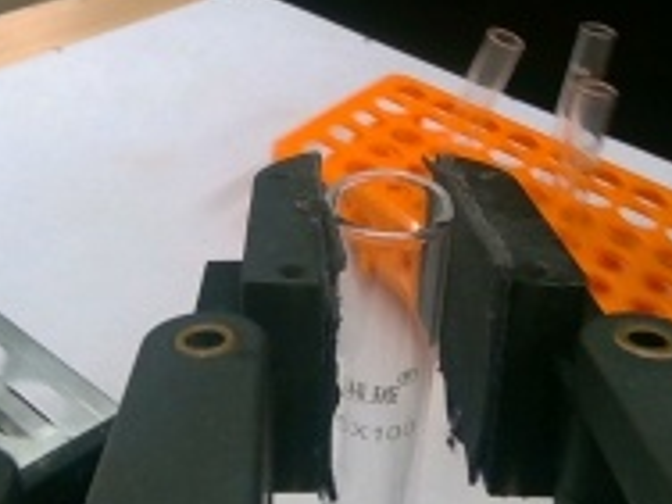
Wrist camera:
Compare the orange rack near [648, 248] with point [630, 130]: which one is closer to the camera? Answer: The orange rack near [648, 248].
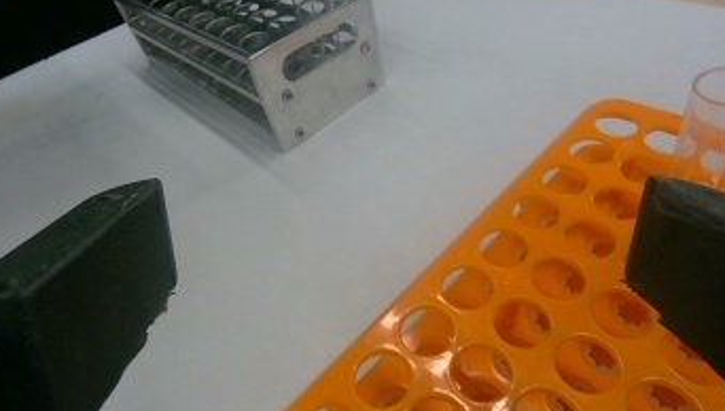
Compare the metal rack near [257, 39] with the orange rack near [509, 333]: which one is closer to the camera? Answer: The orange rack.
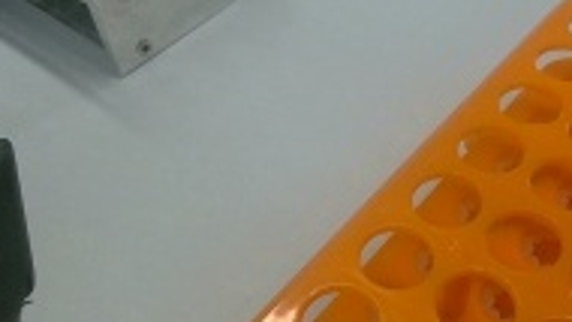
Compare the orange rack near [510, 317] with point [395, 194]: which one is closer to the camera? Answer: The orange rack near [510, 317].
